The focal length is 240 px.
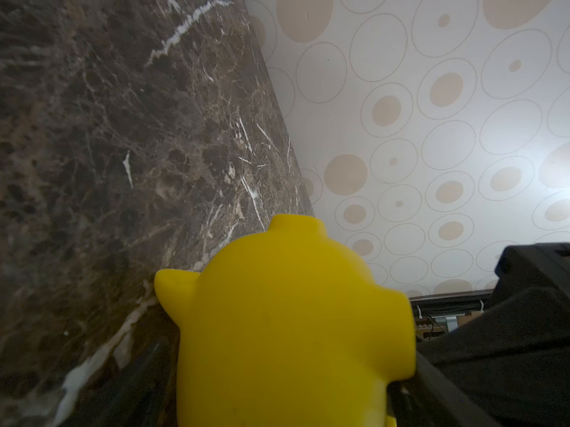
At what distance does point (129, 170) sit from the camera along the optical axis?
0.12 metres

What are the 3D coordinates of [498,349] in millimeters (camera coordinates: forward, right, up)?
(91, 78, -47)

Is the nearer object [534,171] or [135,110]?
[135,110]

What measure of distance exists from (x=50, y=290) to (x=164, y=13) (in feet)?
0.62

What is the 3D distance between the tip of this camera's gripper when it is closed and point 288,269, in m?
0.03

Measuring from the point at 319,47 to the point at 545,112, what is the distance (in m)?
0.47

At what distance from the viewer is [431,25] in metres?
0.45

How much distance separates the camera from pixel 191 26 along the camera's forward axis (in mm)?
207

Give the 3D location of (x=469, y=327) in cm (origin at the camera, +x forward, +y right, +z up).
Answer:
(9.9, 7.4, -4.3)

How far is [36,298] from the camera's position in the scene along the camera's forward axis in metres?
0.07

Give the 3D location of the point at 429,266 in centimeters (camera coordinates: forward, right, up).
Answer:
(71.8, 42.0, -14.5)

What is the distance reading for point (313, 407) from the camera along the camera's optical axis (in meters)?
0.08

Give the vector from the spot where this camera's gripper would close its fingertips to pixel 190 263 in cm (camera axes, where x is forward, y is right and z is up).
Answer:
(4.8, -5.4, 2.2)

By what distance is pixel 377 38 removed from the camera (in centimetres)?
46.2

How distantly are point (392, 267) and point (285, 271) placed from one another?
0.73 meters

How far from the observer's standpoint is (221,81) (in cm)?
24.3

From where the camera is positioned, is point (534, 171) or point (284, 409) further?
point (534, 171)

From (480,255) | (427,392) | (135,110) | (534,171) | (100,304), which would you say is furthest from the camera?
(480,255)

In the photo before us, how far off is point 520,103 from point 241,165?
58.8 centimetres

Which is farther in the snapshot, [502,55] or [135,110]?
[502,55]

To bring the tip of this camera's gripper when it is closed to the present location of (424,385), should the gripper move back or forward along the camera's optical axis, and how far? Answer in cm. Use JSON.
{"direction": "back", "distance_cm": 2.4}

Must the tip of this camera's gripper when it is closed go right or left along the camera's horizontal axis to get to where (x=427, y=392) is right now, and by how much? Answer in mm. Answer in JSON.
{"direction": "right", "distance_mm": 44}

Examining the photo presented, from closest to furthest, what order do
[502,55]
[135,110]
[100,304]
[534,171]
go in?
[100,304] → [135,110] → [502,55] → [534,171]

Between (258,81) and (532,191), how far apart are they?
0.66m

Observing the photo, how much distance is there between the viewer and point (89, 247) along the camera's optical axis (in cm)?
9.1

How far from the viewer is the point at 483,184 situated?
0.58 meters

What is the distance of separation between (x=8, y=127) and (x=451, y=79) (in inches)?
24.52
